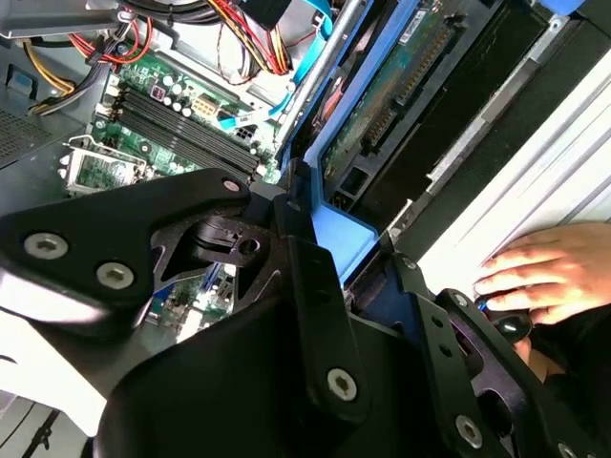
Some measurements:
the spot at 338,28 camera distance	183 millimetres
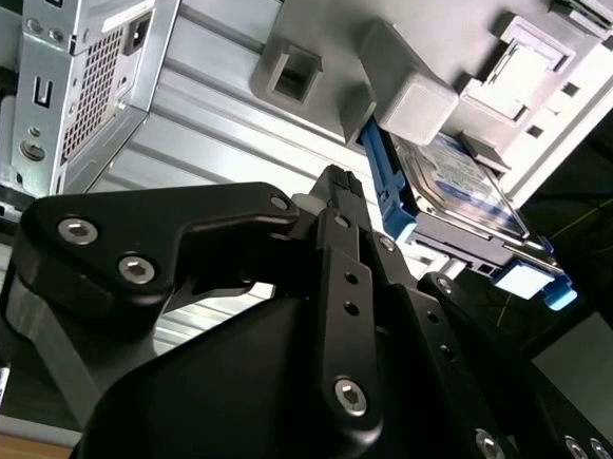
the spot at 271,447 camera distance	61 millimetres
